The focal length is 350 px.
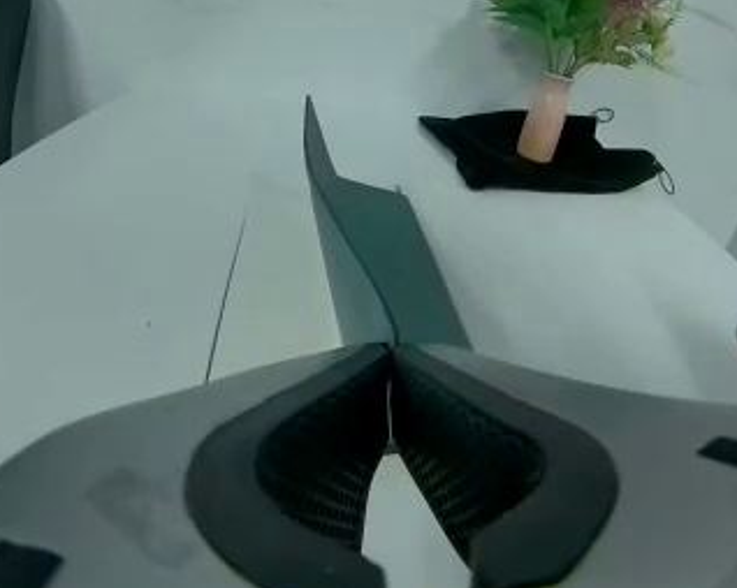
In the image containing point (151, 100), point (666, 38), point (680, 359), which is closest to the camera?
point (680, 359)

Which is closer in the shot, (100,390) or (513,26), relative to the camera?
(100,390)

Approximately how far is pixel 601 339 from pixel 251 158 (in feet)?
1.213

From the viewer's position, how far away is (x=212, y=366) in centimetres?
19.1

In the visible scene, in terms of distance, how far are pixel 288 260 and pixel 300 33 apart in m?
0.393

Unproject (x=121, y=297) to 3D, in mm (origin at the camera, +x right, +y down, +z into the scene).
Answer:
(-159, 11, 210)

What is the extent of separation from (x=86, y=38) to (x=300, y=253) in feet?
1.934

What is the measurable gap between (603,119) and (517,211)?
389mm

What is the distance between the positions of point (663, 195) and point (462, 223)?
38.6 cm

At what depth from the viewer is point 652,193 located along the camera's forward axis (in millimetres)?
425

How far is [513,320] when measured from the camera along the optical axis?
24.3cm

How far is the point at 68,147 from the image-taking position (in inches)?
12.78

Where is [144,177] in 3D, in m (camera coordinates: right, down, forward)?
(-0.227, -0.103, 0.305)

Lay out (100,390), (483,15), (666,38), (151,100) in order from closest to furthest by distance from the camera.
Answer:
(100,390), (666,38), (483,15), (151,100)

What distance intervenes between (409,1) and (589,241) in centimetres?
41.3

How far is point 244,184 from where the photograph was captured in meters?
0.318

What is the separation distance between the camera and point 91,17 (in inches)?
14.49

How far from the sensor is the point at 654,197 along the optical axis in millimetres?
414

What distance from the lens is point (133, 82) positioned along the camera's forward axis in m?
0.459

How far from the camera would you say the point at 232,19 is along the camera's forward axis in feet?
1.296

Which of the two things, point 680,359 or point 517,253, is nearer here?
point 680,359

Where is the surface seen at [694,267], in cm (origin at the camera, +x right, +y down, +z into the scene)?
(35.1, -0.1, 30.5)

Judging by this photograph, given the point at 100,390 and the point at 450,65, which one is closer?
the point at 100,390
